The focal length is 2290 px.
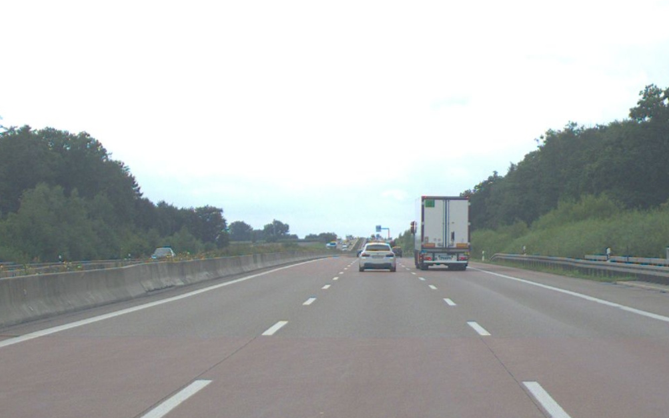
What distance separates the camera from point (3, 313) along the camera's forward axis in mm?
37775

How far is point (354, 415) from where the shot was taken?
65.2 feet

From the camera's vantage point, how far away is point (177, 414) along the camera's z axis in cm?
1976

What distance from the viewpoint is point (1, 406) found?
2070 cm

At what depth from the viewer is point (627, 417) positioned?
769 inches
